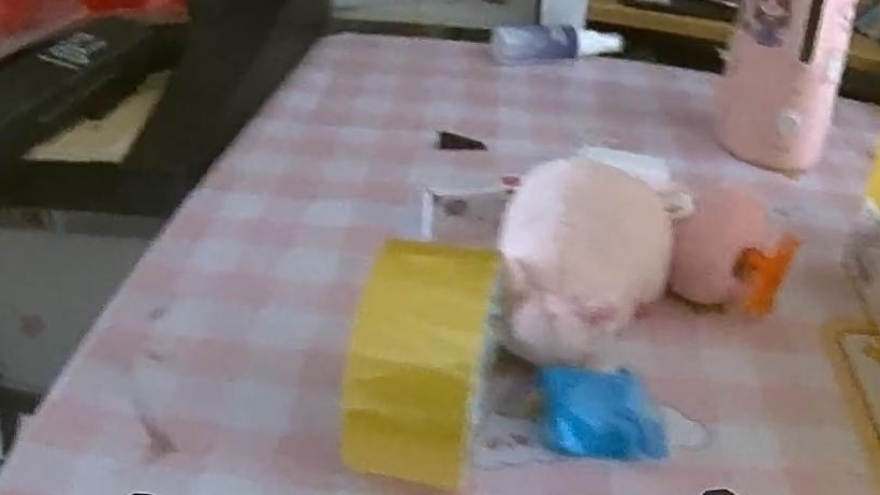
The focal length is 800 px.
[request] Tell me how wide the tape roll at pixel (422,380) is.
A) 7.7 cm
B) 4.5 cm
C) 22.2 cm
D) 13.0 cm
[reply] B
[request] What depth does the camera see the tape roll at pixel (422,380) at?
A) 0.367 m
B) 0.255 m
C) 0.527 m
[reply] B
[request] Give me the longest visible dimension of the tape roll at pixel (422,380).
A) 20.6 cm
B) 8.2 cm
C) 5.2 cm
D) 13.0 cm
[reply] B
